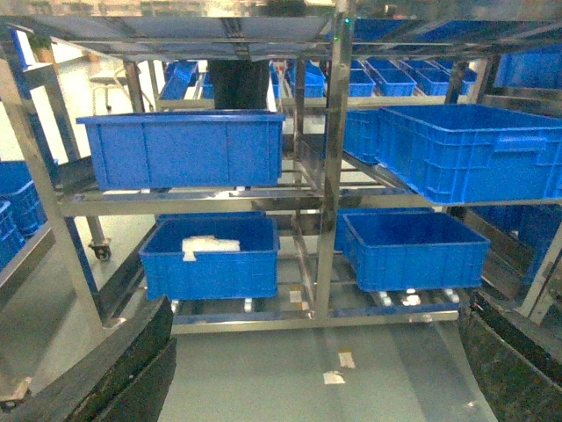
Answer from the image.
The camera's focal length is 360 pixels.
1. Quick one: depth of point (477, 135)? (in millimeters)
Roughly 702 millimeters.
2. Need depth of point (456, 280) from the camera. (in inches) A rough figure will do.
It's about 47 inches away.
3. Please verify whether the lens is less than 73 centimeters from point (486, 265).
nope
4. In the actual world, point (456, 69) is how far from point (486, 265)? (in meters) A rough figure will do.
About 0.78 meters, straight-line.
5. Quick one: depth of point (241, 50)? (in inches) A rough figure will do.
About 43 inches.
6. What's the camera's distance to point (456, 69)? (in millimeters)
It's 1406 millimeters away.
